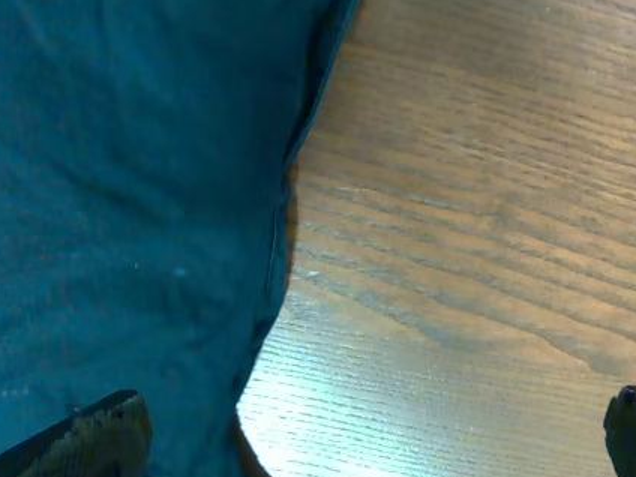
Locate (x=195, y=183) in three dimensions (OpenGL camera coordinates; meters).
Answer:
(-0.046, 0.021, -0.196)

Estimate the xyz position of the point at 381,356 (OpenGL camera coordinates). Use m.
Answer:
(0.033, -0.061, -0.249)

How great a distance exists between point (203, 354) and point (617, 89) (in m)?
0.24

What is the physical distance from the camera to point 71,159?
0.18 meters

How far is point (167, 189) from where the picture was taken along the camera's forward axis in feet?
0.63

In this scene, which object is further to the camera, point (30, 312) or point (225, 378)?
point (225, 378)

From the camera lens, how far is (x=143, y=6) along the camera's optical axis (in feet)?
0.62

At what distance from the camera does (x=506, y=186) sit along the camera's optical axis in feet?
0.80

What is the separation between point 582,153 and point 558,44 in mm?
59

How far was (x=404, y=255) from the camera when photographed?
9.73 inches

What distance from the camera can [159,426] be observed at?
0.21 meters

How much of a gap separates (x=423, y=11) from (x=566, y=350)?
0.19m

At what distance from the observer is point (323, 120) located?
0.25 metres

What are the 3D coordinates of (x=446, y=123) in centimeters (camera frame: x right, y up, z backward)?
(6.6, 5.9, -24.5)

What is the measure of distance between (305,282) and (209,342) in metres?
0.06

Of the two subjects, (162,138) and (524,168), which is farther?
(524,168)

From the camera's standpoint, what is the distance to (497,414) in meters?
0.25

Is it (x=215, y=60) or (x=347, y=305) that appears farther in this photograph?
(x=347, y=305)

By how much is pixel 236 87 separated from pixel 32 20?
69mm

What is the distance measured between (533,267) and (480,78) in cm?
10.2

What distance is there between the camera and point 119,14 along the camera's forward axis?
186 mm

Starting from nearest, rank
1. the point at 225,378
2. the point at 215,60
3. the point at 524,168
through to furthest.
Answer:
the point at 215,60 → the point at 225,378 → the point at 524,168

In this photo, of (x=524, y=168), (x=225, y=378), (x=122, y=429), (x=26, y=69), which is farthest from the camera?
(x=524, y=168)
